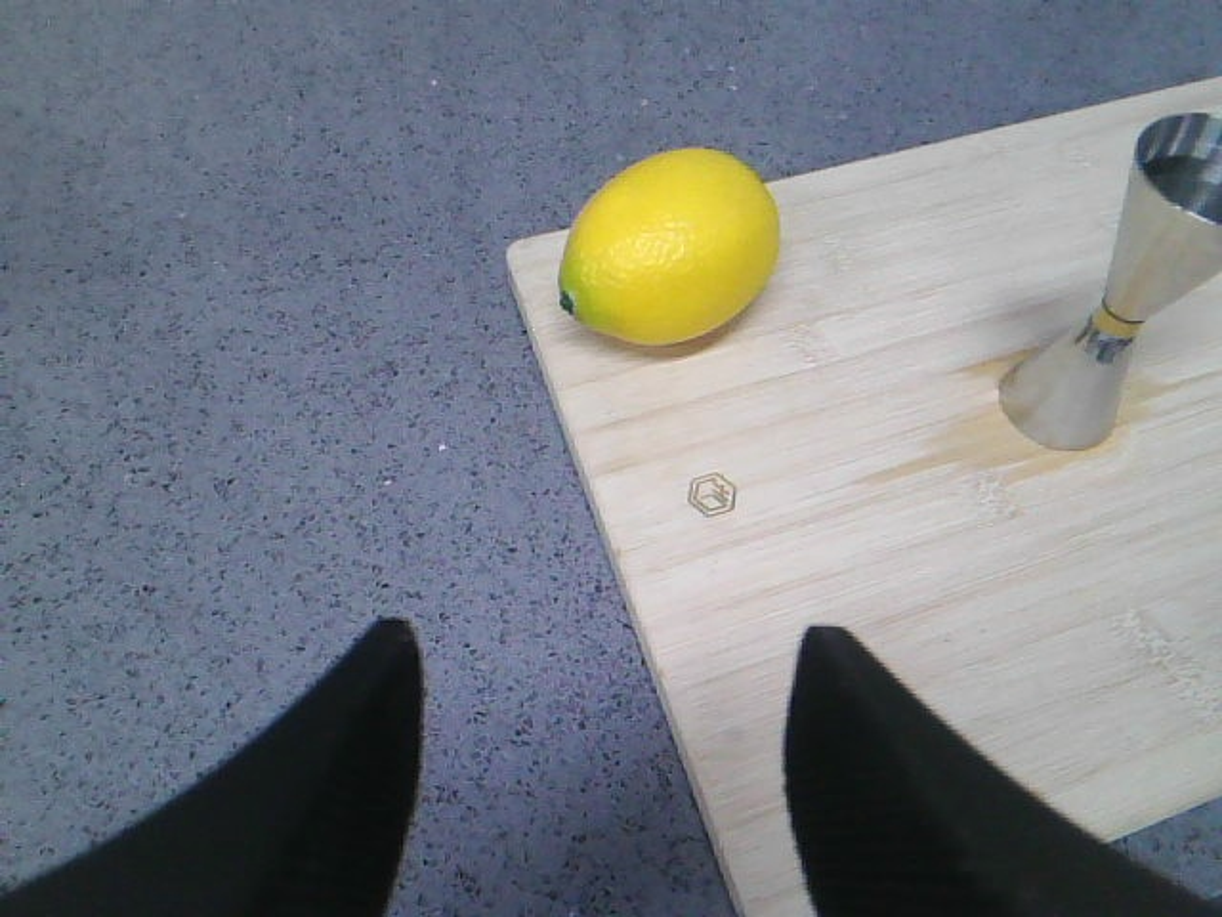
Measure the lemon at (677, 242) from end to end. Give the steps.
Physical size: about 7.9 cm
Endpoints: (593, 327), (751, 169)
Apparent size = sqrt((751 - 593)^2 + (327 - 169)^2) = 223 px
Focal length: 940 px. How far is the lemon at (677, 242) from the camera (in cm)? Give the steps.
Distance = focal length * physical size / apparent size = 940 * 7.9 / 223 = 33.3 cm
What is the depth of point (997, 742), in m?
0.28
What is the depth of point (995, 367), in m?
0.36
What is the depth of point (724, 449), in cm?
33.6
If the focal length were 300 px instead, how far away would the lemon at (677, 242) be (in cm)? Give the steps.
Distance = focal length * physical size / apparent size = 300 * 7.9 / 223 = 10.6 cm
